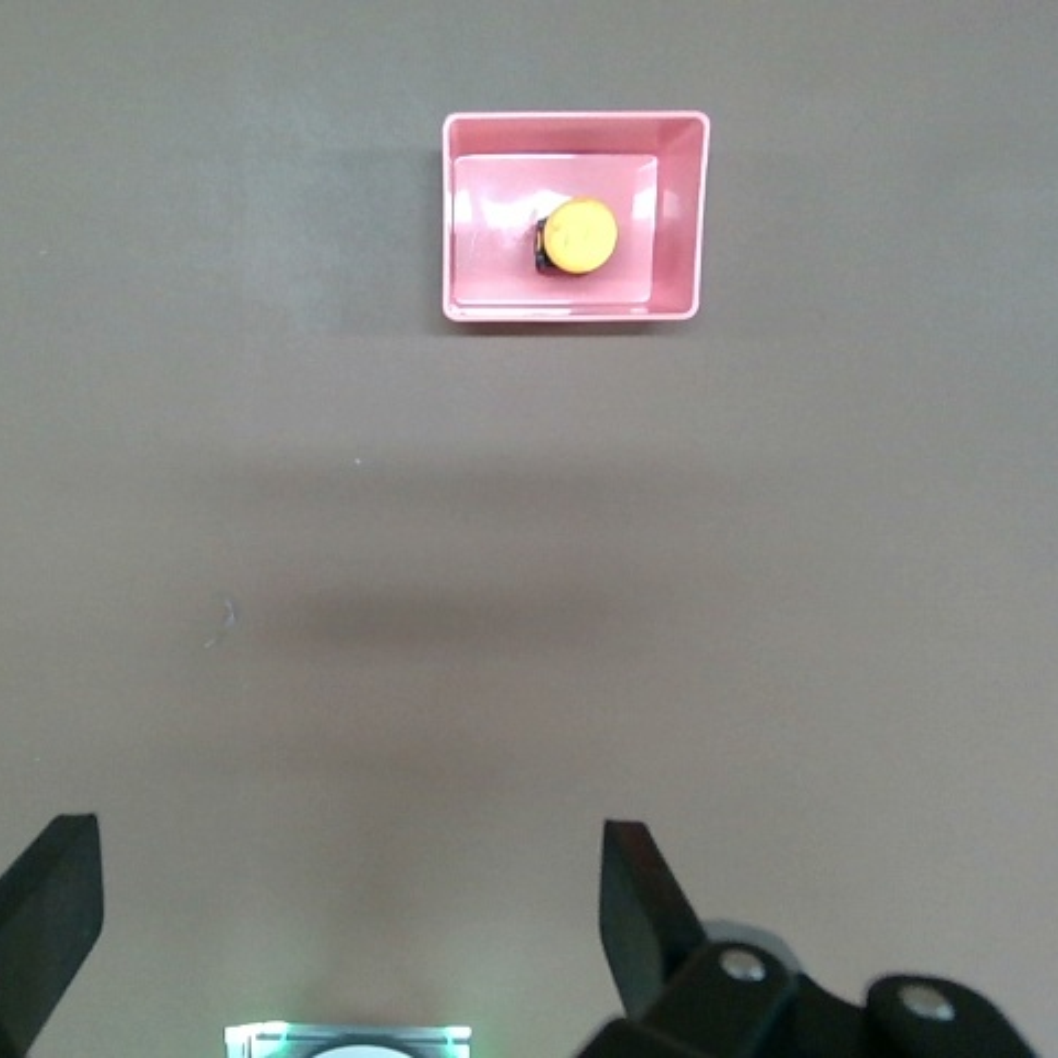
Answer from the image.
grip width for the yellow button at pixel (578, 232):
39mm
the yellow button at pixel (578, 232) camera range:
456mm
